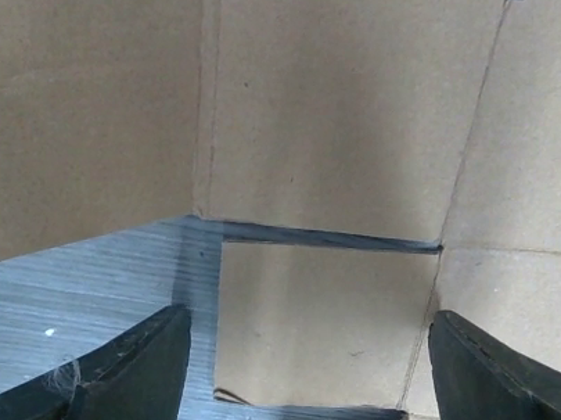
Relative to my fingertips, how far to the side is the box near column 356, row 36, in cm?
1.2 cm to the right
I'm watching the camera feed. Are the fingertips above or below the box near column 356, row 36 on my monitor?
below
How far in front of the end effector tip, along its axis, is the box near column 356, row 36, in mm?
30 mm
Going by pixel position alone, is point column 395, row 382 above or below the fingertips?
below
